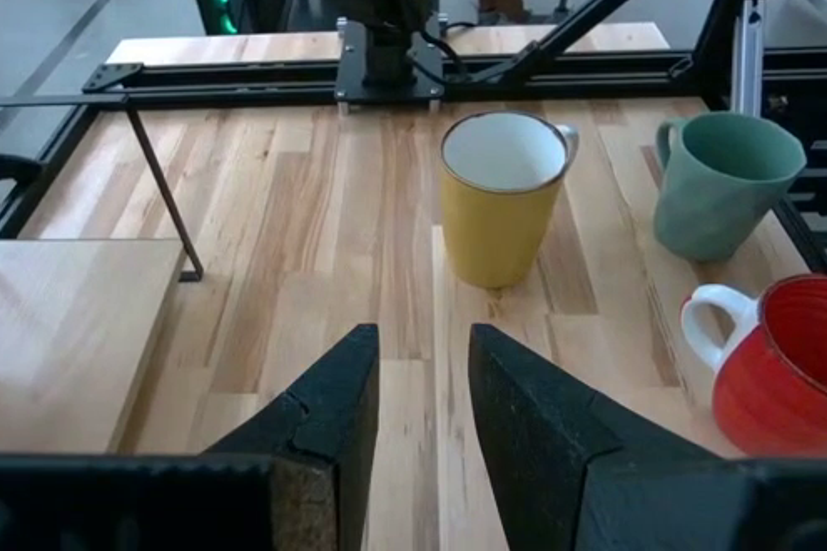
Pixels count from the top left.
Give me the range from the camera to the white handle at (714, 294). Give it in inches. Around 13.3 inches.
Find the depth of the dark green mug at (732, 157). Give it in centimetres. The dark green mug at (732, 157) sits about 44.8 centimetres away.
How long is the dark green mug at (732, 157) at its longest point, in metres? It's about 0.118 metres long.
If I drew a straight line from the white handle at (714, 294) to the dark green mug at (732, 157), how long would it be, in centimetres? I get 17.6 centimetres.
